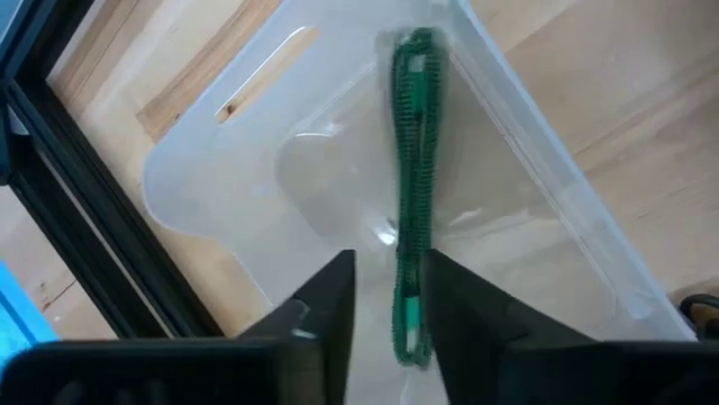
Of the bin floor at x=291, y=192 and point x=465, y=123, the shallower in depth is point x=465, y=123.
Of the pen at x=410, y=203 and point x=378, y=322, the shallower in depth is the pen at x=410, y=203.
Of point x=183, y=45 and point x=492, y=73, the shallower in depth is point x=492, y=73.
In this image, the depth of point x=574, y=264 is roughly 18.0 cm.
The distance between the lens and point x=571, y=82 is 16.3 cm.
